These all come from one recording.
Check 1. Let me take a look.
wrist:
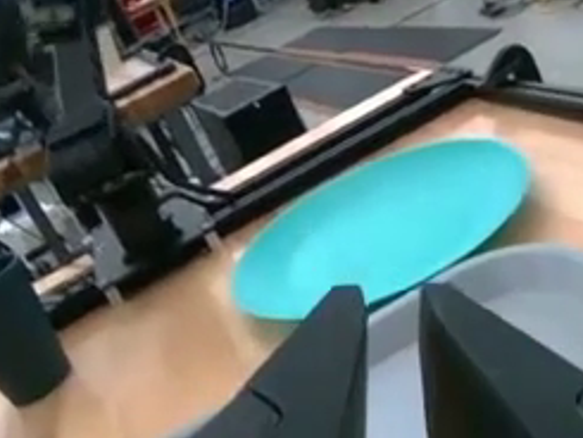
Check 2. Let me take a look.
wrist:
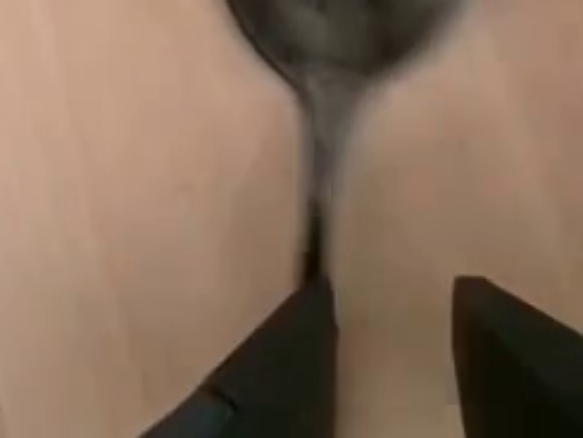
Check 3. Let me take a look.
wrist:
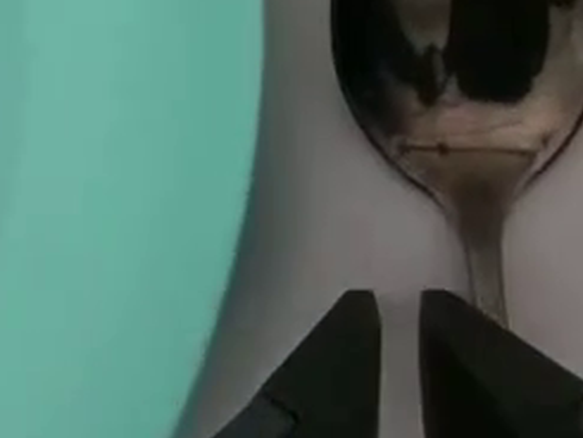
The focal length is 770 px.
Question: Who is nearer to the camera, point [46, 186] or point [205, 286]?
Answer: Point [205, 286] sits closer.

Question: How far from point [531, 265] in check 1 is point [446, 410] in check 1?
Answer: It comes to 382mm.

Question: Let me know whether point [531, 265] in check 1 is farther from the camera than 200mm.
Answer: Yep

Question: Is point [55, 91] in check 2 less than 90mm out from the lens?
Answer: Nope

